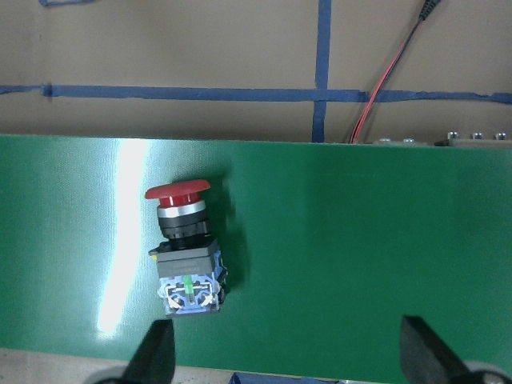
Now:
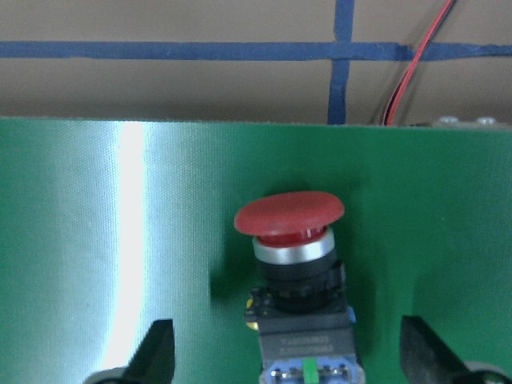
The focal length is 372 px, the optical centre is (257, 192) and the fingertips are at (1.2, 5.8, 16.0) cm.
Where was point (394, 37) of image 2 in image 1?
[356, 86]
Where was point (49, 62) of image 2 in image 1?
[110, 100]
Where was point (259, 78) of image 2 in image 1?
[262, 113]
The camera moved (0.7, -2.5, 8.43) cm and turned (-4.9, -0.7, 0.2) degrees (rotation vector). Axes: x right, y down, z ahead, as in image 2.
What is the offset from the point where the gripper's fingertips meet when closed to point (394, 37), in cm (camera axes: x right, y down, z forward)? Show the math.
In image 1: (356, 86)
Lens distortion: small
With the camera's turn undone = (356, 86) rotated by (4.9, 0.7, -0.2) degrees = (363, 50)
Shift in x = 363 - 394 = -31 px
Pixels from centre = 363 - 257 = 106 px
Depth = (focal length * move right - pixels from centre * move ahead) / shift = (372 * 0.7 - 106 * 8.43) / (-31) = (260.4 - 893.58) / (-31) = -633.18 / (-31) = 20.4 cm
Right of the camera = (x - centre x) * depth / focal length = (394 - 257) * 20.4 / 372 = 7.5 cm
Down from the camera = (y - centre y) * depth / focal length = (37 - 192) * 20.4 / 372 = -8.5 cm
From the fingertips = (right, down, depth) - fingertips = (7.5, -8.5, 20.4) - (1.2, 5.8, 16.0) = (6.3, -14.3, 4.4) cm
Is that point where the fingertips would close? no
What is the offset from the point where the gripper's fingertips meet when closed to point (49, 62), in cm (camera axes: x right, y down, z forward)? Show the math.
In image 1: (110, 100)
Lens distortion: small
With the camera's turn undone = (110, 100) rotated by (4.9, 0.7, -0.2) degrees = (111, 66)
Shift in x = 111 - 49 = 62 px
Pixels from centre = 111 - 257 = -146 px
Depth = (focal length * move right - pixels from centre * move ahead) / shift = (372 * 0.7 - (-146) * 8.43) / 62 = (260.4 - (-1230.78)) / 62 = 1491.18 / 62 = 24.1 cm
Right of the camera = (x - centre x) * depth / focal length = (49 - 257) * 24.1 / 372 = -13.5 cm
Down from the camera = (y - centre y) * depth / focal length = (62 - 192) * 24.1 / 372 = -8.4 cm
From the fingertips = (right, down, depth) - fingertips = (-13.5, -8.4, 24.1) - (1.2, 5.8, 16.0) = (-14.7, -14.2, 8.1) cm
Is that point where the fingertips would close? no
